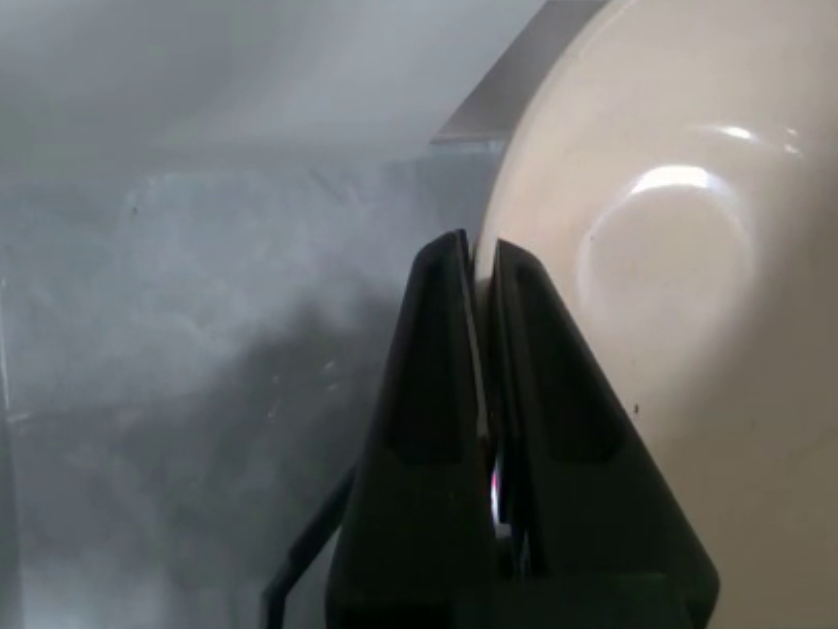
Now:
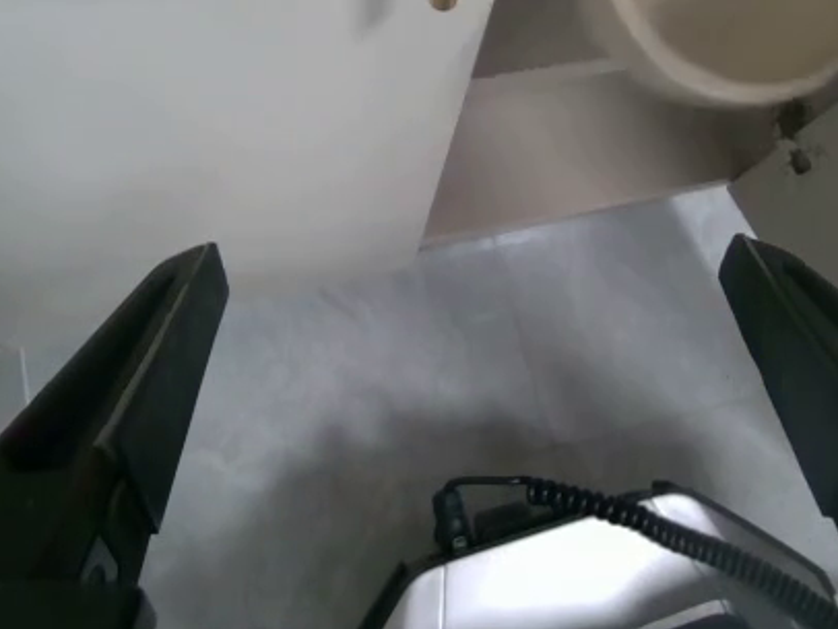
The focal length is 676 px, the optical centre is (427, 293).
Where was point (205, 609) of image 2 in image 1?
[166, 464]
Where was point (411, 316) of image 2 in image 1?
[398, 208]
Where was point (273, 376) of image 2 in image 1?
[254, 248]
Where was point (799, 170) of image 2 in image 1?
hidden
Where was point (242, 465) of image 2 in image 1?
[214, 331]
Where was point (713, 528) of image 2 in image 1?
hidden
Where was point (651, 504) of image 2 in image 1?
hidden
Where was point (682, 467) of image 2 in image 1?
hidden
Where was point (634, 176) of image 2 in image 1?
hidden
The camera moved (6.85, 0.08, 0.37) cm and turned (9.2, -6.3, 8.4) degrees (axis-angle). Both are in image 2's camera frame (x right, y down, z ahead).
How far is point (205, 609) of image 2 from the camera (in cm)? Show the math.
Same point in image 1: (166, 464)
Lens distortion: small
Corrected for the turn = (166, 464) rotated by (-9.2, 6.3, -8.4) degrees = (272, 610)
Parallax in x = 272 − 205 = 67 px
Pixels from centre = 272 − 427 = -155 px
Depth = (focal length × move right − pixels from centre × move ahead) ÷ parallax = (676 × 6.85 − (-155) × 0.37) ÷ 67 = (4630.6 − (-57.35)) ÷ 67 = 4687.95 ÷ 67 = 70.0 cm
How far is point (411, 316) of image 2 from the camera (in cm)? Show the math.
Same point in image 1: (398, 208)
Lens distortion: small
Corrected for the turn = (398, 208) rotated by (-9.2, 6.3, -8.4) degrees = (468, 316)
Parallax in x = 468 − 411 = 57 px
Pixels from centre = 468 − 427 = 41 px
Depth = (focal length × move right − pixels from centre × move ahead) ÷ parallax = (676 × 6.85 − 41 × 0.37) ÷ 57 = (4630.6 − 15.17) ÷ 57 = 4615.43 ÷ 57 = 81.0 cm
